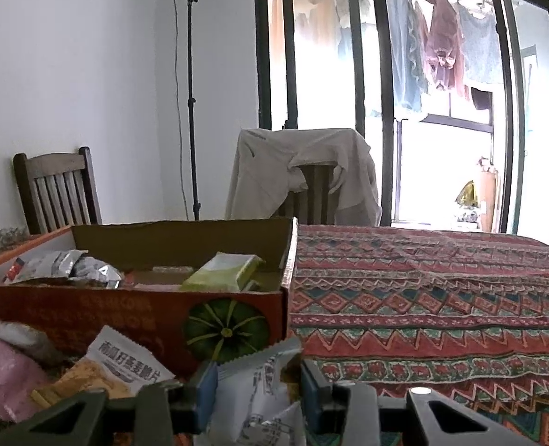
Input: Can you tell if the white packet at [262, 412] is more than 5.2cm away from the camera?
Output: yes
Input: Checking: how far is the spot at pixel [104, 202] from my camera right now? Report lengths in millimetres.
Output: approximately 1371mm
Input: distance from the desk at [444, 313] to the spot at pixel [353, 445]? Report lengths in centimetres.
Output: approximately 30.7cm
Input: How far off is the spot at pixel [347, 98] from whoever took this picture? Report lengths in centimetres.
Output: approximately 205.1cm
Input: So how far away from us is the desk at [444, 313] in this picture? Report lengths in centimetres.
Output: approximately 31.8cm
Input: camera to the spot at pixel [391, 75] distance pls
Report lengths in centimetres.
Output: approximately 190.6cm
